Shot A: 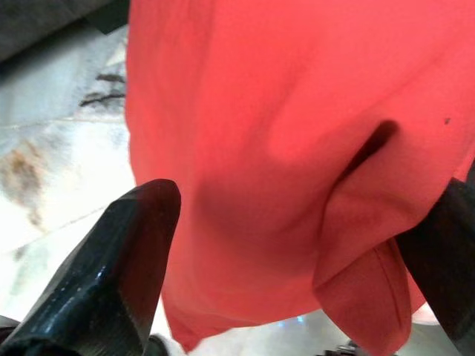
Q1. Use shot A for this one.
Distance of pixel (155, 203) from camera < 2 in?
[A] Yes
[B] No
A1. [B] No

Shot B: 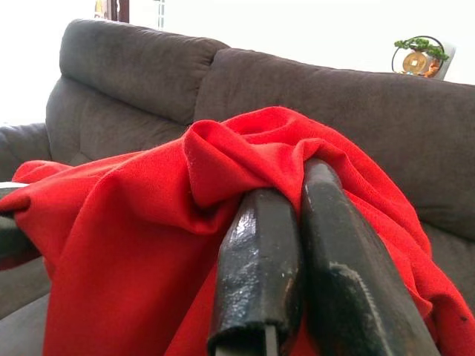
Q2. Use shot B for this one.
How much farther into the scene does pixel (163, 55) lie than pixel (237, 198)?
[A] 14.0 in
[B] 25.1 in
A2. [B] 25.1 in

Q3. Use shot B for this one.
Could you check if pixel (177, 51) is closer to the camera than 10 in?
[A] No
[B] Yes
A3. [A] No

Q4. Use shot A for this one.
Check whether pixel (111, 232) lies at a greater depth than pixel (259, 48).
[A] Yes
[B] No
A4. [B] No

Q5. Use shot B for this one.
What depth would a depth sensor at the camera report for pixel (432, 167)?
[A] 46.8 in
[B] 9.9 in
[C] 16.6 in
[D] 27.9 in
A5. [C] 16.6 in

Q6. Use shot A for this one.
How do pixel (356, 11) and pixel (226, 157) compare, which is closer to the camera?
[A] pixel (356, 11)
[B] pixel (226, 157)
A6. [A] pixel (356, 11)

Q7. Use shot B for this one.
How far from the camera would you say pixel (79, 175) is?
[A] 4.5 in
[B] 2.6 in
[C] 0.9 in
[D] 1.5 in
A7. [A] 4.5 in

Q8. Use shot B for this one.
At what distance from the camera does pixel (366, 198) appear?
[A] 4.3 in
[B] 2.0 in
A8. [A] 4.3 in

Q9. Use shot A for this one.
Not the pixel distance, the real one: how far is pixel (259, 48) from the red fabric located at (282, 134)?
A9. 1.0 in

